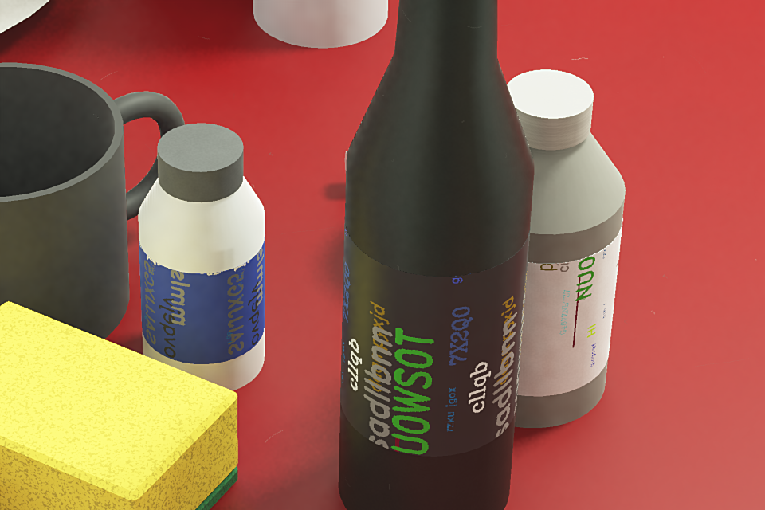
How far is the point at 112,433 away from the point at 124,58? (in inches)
Around 11.7 in, point to point.
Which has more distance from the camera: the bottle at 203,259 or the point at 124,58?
The more distant is the point at 124,58.
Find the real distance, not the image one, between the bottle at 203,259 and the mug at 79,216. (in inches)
Looks like 2.0 in.
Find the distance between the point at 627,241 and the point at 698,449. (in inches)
approx 4.9 in
